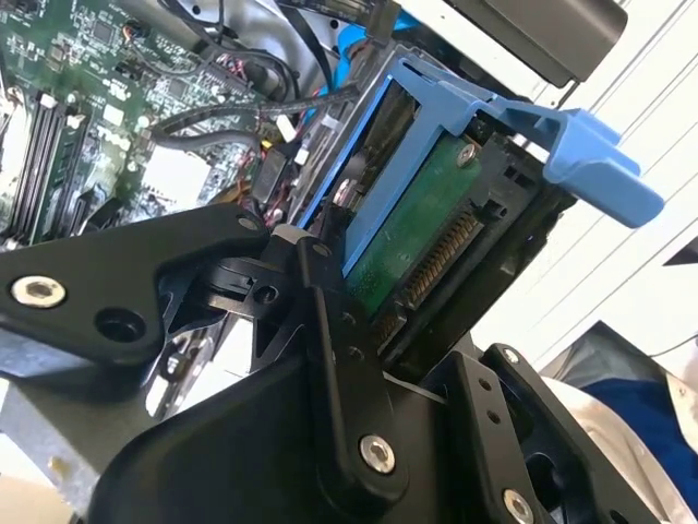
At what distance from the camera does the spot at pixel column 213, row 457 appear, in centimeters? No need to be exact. Roughly 6 cm from the viewpoint.
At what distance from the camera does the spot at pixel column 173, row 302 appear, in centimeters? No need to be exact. The depth is 9 cm.
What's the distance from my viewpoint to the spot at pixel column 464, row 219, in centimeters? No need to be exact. The spot at pixel column 464, row 219 sits about 10 cm away.
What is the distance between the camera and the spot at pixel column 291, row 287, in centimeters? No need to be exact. The camera is 11 cm from the spot at pixel column 291, row 287.
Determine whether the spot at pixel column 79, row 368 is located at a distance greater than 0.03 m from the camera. Yes.
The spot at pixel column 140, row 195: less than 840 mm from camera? Yes.
